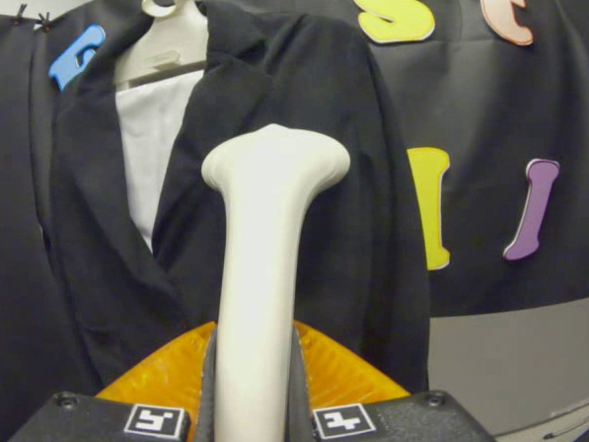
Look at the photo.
Question: Give the pixel coordinates of a black jacket.
Answer: <361, 193>

Question: How far does the camera sit from the surface at <154, 210> (centimetres)?
Answer: Roughly 28.7 centimeters

Question: Of the two, the surface at <59, 161> and the surface at <459, 83>, which one is farther back?
Answer: The surface at <459, 83>

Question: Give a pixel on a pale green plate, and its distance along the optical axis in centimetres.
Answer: Not in this picture

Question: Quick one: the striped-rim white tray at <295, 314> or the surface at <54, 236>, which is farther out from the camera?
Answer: No striped-rim white tray in this image

